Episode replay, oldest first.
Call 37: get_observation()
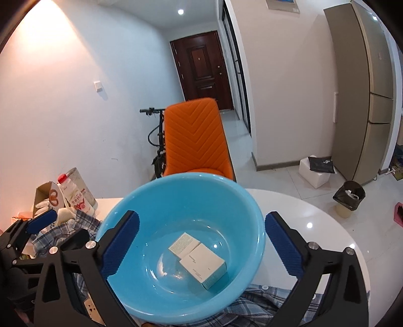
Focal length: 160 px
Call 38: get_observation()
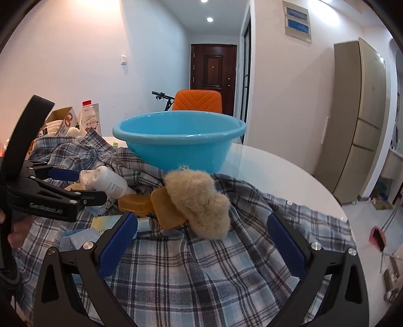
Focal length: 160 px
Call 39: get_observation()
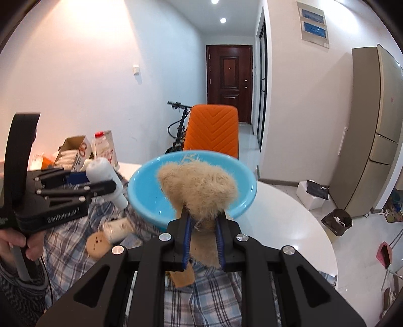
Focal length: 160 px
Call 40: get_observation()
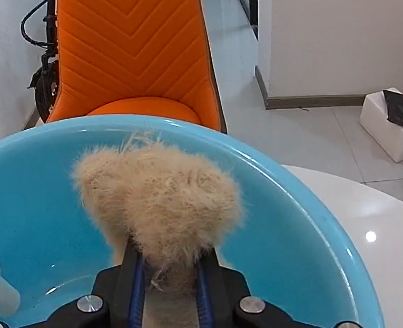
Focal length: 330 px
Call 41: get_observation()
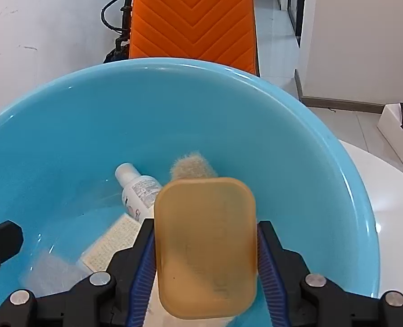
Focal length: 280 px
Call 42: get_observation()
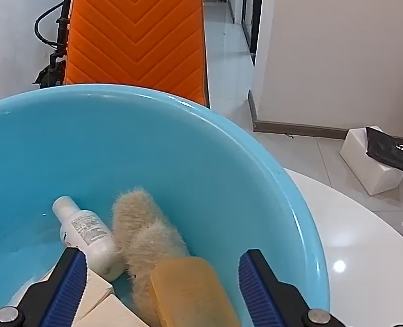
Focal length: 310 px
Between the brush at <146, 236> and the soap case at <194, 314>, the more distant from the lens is the brush.
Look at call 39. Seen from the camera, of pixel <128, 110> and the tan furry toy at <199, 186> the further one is pixel <128, 110>.
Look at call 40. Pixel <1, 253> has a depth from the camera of 21.9 cm.
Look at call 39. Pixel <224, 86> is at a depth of 363.8 cm.
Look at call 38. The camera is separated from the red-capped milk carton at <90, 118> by 47.9 cm.
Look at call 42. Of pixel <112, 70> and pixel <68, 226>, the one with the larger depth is pixel <112, 70>.
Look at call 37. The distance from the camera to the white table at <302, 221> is 29.4 cm.
